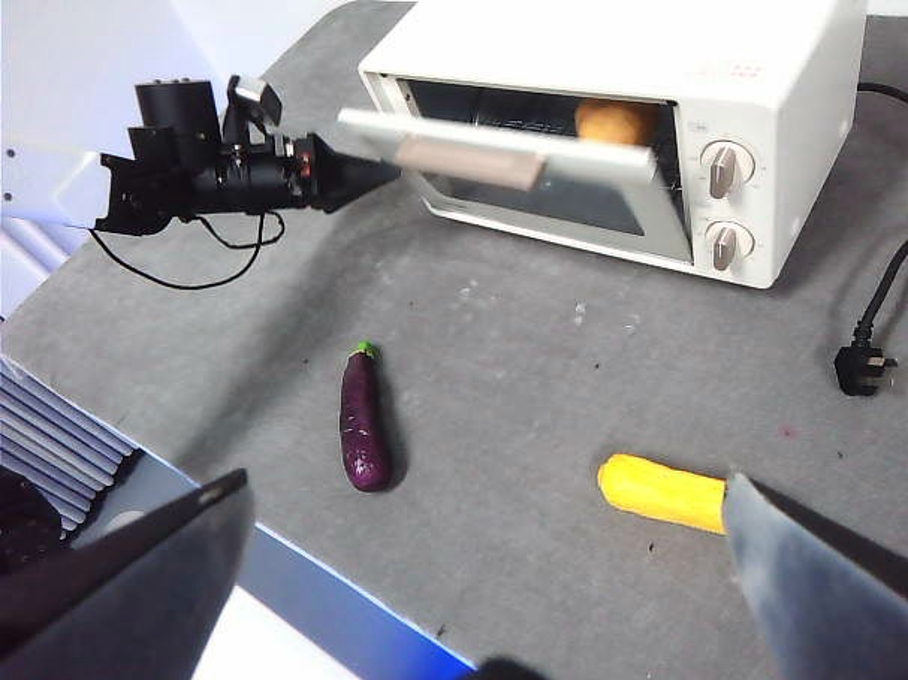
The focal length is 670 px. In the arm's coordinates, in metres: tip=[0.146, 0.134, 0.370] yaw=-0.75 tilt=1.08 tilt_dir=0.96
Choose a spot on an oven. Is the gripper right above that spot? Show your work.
Oven: pixel (748, 75)
Where the gripper would land: below the picture
Gap right in the picture ≈ 0.133 m
Gap up in the picture ≈ 0.341 m
Picture right, in the arm's axes = (cos(yaw), sin(yaw)) = (cos(-0.75), sin(-0.75)) = (0.732, -0.682)
Picture up, in the arm's axes = (-sin(yaw), cos(yaw)) = (0.682, 0.732)
Move = gap right · picture right + gap up · picture up = 0.133 · (0.732, -0.682) + 0.341 · (0.682, 0.732) = (0.330, 0.159) m
Target = tip + move = (0.146, 0.134) + (0.330, 0.159) = (0.476, 0.293) m
Length of the move = √(0.330² + 0.159²) = 0.366 m
Lined up (within 0.02 m)? 0.366 ≥ 0.02, so no
